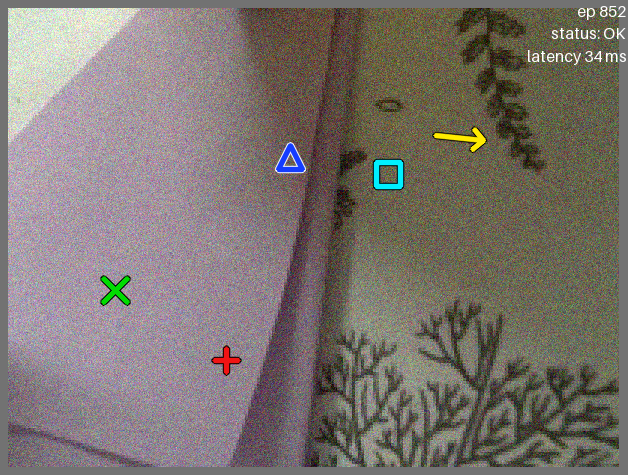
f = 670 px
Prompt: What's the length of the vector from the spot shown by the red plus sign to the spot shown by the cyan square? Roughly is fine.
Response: 0.03m

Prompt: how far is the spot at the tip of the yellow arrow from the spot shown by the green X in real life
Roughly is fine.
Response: 0.05m

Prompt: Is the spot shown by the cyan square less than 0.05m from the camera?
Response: No

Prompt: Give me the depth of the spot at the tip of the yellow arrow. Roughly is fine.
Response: 0.07m

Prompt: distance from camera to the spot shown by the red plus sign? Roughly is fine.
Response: 0.08m

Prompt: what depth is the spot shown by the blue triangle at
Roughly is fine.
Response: 0.08m

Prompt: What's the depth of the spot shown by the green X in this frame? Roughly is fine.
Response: 0.09m

